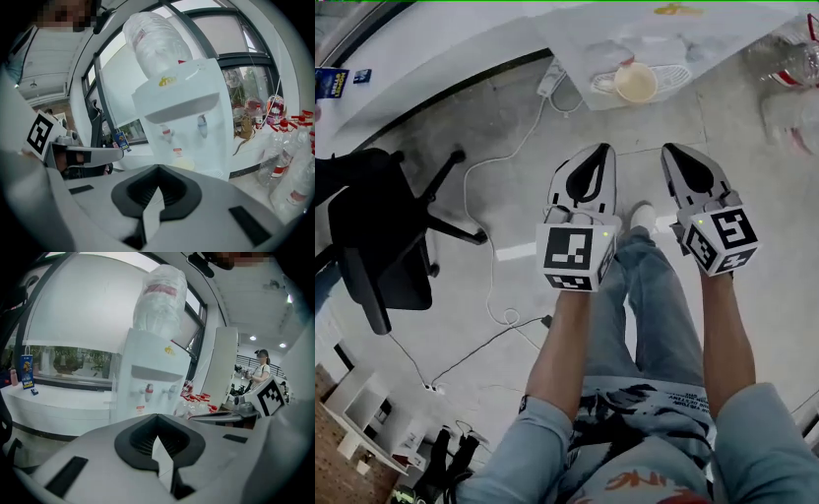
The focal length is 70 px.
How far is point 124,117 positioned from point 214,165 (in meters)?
1.265

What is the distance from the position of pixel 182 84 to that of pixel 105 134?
2126 millimetres

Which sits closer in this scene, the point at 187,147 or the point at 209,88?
the point at 209,88

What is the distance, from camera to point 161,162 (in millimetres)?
302

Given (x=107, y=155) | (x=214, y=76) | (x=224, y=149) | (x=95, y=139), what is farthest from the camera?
(x=95, y=139)

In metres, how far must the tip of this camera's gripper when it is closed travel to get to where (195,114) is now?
0.173

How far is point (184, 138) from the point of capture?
0.258 m

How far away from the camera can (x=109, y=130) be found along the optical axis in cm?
155.6

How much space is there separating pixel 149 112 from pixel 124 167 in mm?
1114

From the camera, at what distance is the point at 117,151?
0.137 metres

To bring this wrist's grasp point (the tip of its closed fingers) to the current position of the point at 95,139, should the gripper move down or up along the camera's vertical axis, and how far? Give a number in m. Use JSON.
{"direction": "down", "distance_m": 0.066}

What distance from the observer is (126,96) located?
3.347 ft

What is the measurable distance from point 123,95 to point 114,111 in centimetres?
39.8

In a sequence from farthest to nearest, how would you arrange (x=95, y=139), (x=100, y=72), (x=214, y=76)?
(x=100, y=72) → (x=95, y=139) → (x=214, y=76)

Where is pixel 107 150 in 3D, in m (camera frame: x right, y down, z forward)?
(-0.095, 0.041, 0.117)

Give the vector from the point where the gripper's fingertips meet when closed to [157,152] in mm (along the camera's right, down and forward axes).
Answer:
(1, 49, 190)

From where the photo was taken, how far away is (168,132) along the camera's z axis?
0.794ft

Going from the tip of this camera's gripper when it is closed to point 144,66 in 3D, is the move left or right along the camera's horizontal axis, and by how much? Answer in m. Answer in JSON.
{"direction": "left", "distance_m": 0.053}

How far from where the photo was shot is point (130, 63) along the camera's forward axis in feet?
2.707

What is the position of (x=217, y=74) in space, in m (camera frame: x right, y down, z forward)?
(0.150, -0.138, 0.133)

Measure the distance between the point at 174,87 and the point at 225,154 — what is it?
0.272 metres

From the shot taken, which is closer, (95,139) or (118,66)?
(95,139)

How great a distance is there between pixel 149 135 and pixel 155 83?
186mm

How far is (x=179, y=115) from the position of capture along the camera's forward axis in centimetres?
21.8

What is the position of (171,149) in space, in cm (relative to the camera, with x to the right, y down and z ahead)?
(5.0, 8.6, 29.3)

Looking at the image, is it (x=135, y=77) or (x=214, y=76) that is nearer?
(x=214, y=76)

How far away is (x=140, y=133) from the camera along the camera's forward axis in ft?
3.695
